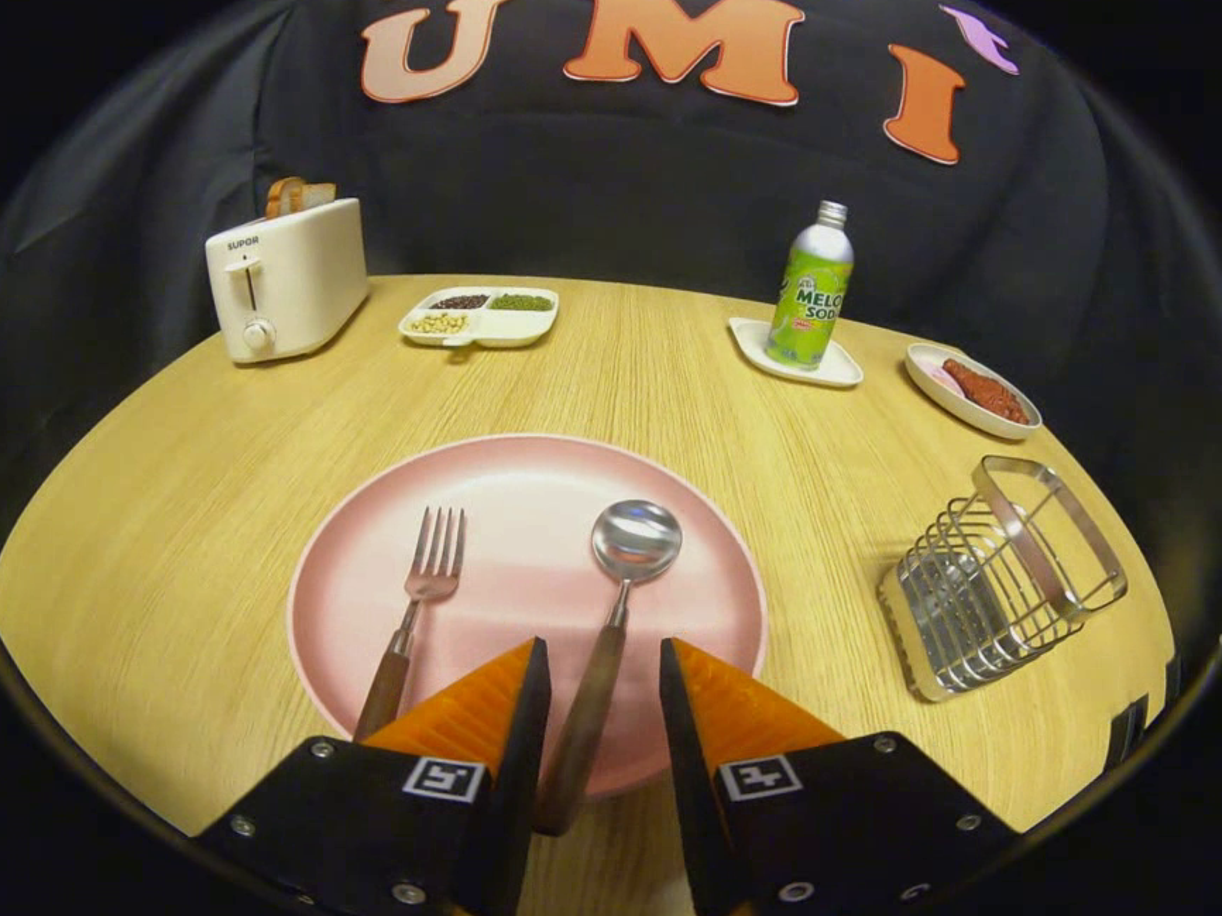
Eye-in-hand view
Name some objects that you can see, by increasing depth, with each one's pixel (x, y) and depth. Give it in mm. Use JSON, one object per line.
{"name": "fork with wooden handle", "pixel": [435, 572], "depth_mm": 201}
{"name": "pink plate", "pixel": [531, 504], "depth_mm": 246}
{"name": "bread slice", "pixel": [288, 195], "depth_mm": 310}
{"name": "white toaster", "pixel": [281, 287], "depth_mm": 316}
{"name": "green soda bottle", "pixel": [814, 281], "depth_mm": 359}
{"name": "white divided plate", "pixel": [486, 328], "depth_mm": 420}
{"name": "white divided plate", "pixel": [837, 369], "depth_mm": 437}
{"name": "white divided plate", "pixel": [923, 362], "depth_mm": 465}

